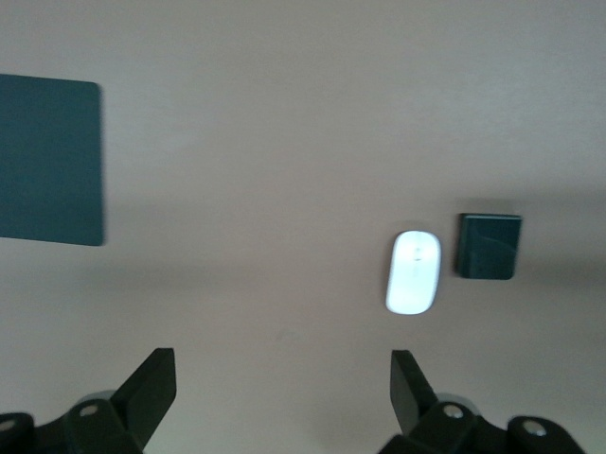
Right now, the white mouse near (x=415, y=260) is 0.332 m from the gripper tips.
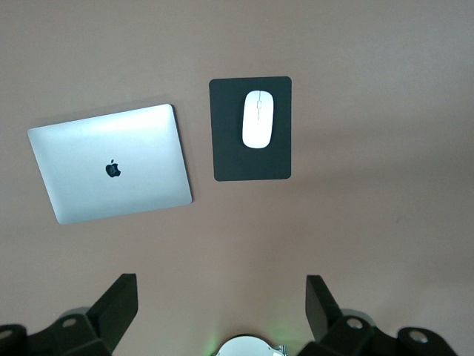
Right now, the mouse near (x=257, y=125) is 0.442 m from the gripper tips.
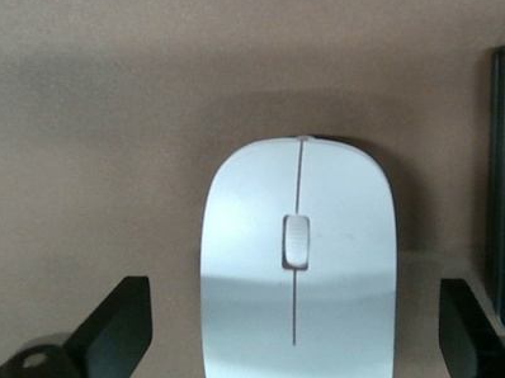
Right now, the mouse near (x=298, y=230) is 0.043 m from the gripper tips.
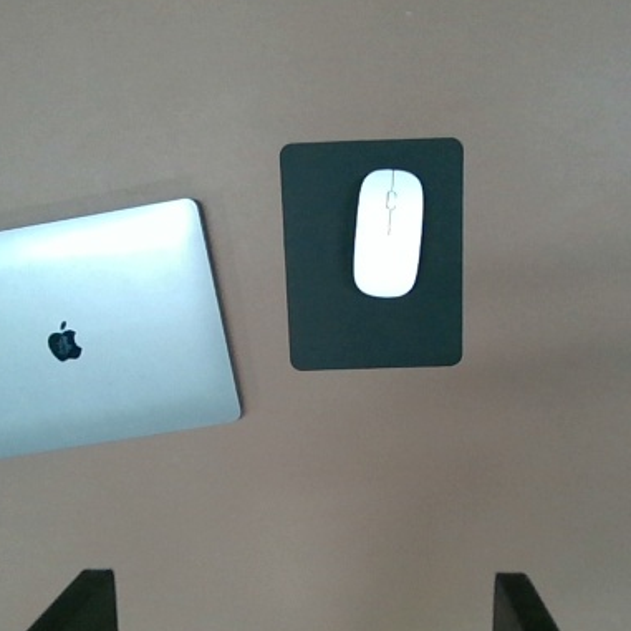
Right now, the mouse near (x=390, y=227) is 0.444 m from the gripper tips.
